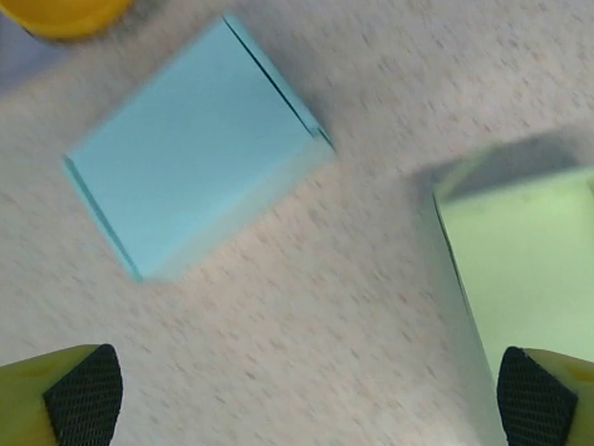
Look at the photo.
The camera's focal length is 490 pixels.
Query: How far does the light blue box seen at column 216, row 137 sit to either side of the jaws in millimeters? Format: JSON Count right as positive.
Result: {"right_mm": -58}
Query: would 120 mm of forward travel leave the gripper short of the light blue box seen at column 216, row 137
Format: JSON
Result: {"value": true}
